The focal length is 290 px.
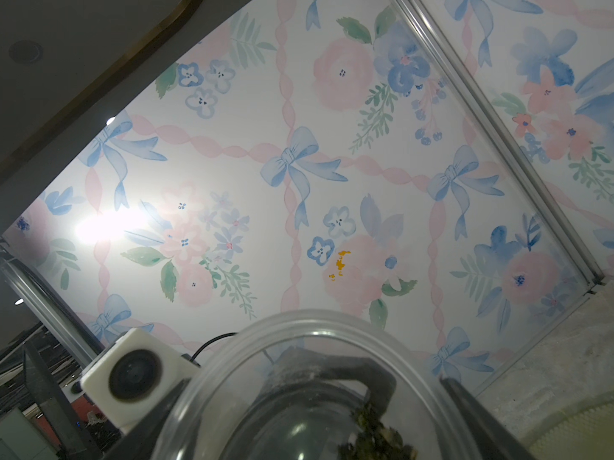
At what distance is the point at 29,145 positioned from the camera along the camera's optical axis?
1.735m

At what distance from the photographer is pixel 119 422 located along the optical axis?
13.2 cm

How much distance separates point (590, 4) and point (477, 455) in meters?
0.574

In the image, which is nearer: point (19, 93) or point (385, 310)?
point (385, 310)

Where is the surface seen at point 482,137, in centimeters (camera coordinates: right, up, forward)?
(41.6, 20.5, 64.8)

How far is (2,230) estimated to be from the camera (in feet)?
2.167

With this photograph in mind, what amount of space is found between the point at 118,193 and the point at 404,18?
0.708 metres

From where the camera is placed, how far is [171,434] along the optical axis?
8.1 cm

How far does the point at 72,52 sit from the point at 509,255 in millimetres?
2101

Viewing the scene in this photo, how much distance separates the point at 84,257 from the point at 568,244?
1.100m

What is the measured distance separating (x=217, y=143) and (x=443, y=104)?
51.5cm

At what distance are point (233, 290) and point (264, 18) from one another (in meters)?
0.541

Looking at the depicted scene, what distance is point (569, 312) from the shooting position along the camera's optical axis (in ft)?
2.017

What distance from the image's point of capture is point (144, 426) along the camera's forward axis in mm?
75

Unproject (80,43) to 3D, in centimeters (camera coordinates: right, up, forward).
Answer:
(-114.1, 88.4, 153.2)

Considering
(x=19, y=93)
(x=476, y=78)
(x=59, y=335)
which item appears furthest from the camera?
(x=19, y=93)

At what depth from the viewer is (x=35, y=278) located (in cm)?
64.5

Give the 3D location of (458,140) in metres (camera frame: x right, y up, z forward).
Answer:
(0.360, 0.196, 0.651)

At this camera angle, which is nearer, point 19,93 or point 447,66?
point 447,66

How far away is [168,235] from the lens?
2.067 ft

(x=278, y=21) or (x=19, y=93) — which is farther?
(x=19, y=93)

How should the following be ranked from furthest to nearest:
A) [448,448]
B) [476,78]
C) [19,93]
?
[19,93] → [476,78] → [448,448]

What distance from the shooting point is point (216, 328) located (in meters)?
0.654
